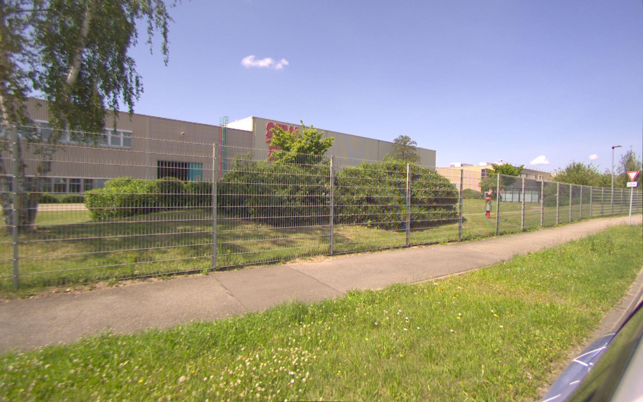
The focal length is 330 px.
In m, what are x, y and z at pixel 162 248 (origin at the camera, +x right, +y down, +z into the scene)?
(-2.95, 0.94, 6.36)

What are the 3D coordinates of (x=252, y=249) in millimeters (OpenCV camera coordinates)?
(-1365, 1047, 6944)

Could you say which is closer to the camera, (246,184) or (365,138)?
(246,184)

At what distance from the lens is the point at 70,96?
6551 mm

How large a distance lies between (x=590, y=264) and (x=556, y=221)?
36.3 ft

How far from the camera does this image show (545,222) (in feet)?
56.3

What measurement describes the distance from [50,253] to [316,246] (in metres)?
4.84

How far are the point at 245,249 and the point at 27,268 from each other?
345 cm

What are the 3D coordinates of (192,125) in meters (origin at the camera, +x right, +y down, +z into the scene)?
(-16.53, -9.11, 44.02)

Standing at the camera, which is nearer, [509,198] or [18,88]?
[18,88]

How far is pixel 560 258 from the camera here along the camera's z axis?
7.16 metres

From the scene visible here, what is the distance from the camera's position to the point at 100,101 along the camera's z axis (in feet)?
22.4

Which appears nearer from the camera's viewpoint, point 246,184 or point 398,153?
point 246,184

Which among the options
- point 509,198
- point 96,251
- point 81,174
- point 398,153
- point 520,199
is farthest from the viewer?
point 398,153

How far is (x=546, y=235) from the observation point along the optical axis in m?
12.0

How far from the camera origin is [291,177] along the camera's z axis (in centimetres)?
976

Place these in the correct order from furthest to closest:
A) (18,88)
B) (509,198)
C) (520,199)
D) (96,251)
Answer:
(520,199)
(509,198)
(18,88)
(96,251)

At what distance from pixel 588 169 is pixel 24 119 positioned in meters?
47.9

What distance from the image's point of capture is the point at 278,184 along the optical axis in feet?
31.2

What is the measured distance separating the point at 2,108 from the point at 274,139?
15.4m

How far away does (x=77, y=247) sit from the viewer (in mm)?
5922

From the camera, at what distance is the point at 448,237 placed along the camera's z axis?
983 cm

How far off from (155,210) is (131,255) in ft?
14.0
